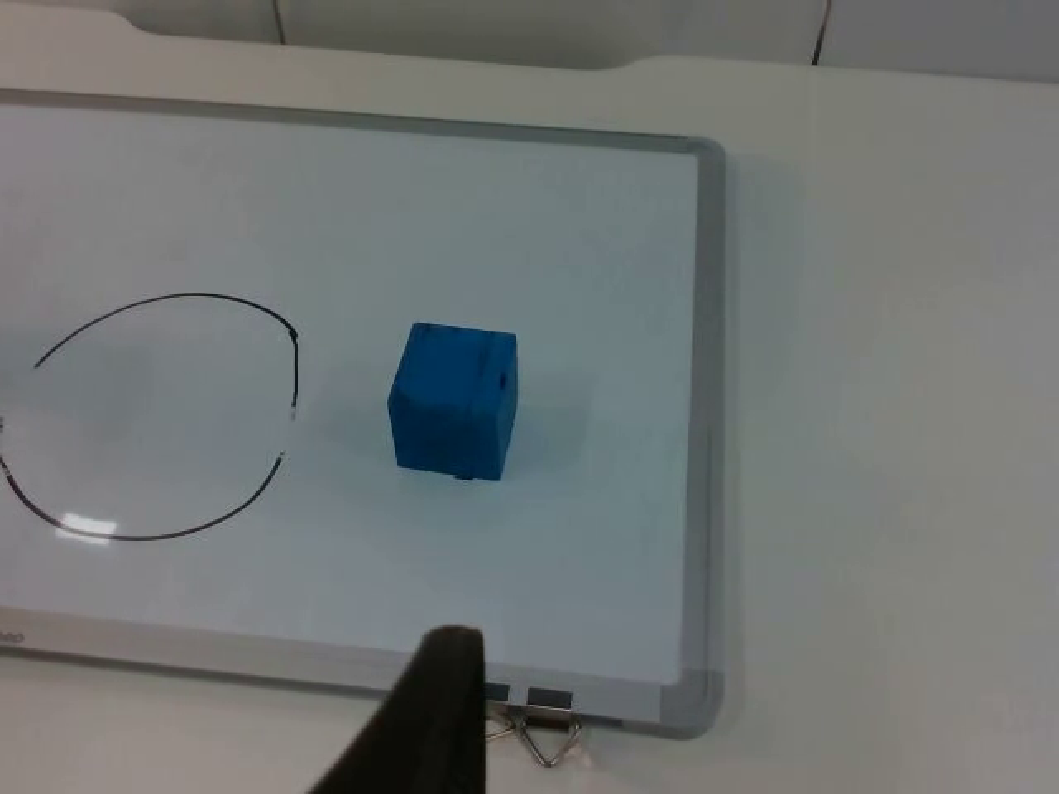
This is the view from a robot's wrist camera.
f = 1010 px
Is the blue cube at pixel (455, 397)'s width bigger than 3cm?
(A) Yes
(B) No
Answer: (A)
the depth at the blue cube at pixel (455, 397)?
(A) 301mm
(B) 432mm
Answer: (B)
